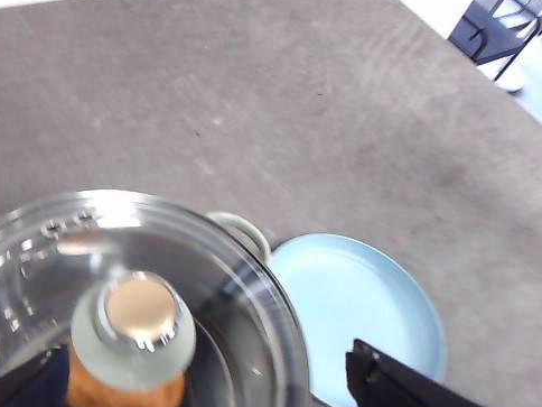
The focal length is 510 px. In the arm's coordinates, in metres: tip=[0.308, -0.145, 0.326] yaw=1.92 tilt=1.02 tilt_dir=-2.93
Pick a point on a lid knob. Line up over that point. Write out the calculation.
Lid knob: pixel (132, 327)
Spot straight below the gripper: below the picture
Offset right in the picture ≈ -0.014 m
Offset up in the picture ≈ 0.074 m
Picture right, in the arm's axes = (cos(yaw), sin(yaw)) = (cos(1.92), sin(1.92)) = (-0.342, 0.940)
Picture up, in the arm's axes = (-sin(yaw), cos(yaw)) = (-0.940, -0.342)
Move = offset right × picture right + offset up × picture up = -0.014 × (-0.342, 0.940) + 0.074 × (-0.940, -0.342) = (-0.065, -0.038) m
Target = tip + move = (0.308, -0.145) + (-0.065, -0.038) = (0.243, -0.183) m
Length of the move = √((-0.065)² + (-0.038)²) = 0.075 m
Lined up to begin with (within 0.02 m)? 0.075 ≥ 0.02, so no
